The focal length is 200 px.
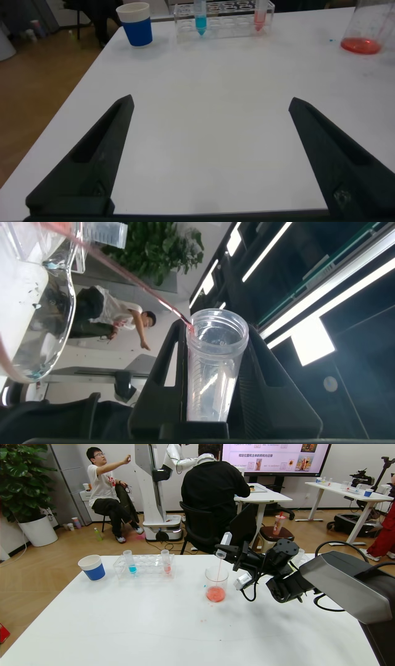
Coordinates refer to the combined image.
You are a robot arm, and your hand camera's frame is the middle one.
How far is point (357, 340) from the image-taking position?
2.365 metres

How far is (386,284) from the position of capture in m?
2.085

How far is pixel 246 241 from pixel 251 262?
0.414 m

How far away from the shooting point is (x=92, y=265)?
9.734 feet

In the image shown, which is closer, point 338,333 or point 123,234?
point 123,234

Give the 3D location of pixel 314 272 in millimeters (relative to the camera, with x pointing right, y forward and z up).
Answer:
(1516, 2542, 798)

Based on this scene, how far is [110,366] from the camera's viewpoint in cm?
174.9

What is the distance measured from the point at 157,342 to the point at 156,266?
125.2cm

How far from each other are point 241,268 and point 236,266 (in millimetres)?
131

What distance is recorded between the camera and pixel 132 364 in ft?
6.014

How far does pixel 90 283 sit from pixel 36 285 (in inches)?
120.40

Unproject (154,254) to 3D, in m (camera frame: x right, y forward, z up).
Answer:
(-0.568, 2.697, 1.093)

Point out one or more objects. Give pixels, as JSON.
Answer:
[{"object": "tube", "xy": [212, 370]}]

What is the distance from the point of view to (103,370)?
1713 mm

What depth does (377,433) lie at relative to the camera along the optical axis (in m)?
2.164

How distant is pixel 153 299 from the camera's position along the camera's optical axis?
3.443 metres

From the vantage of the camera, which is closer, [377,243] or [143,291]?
[377,243]
